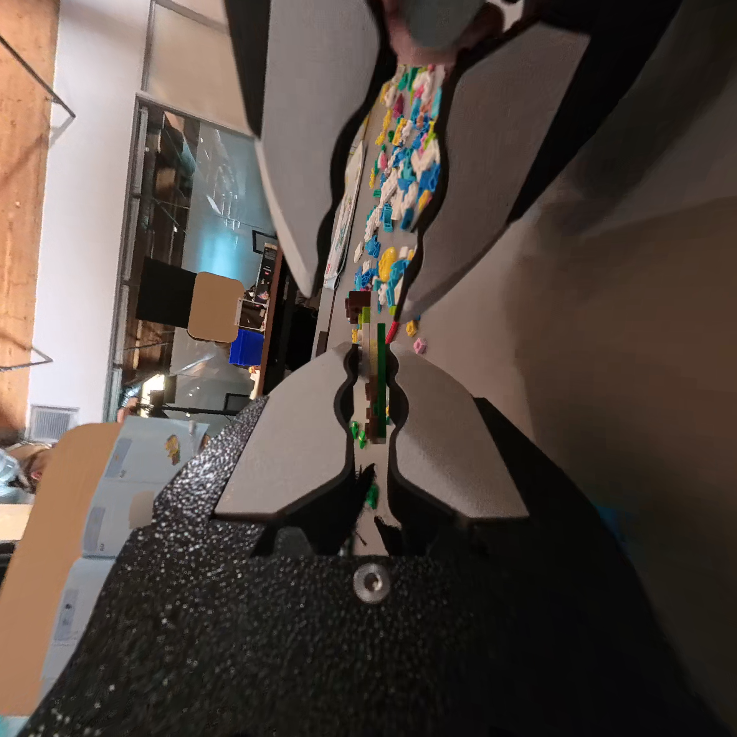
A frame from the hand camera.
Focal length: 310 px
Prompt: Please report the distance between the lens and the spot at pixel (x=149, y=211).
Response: 336.2 cm

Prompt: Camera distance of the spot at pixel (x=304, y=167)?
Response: 9.1 cm

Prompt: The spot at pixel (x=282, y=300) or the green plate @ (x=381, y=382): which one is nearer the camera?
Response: the green plate @ (x=381, y=382)

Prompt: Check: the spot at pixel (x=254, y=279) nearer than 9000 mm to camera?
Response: yes

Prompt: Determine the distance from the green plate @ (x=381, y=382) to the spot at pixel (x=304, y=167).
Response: 7.5 cm

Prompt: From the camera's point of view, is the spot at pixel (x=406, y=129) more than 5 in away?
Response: yes

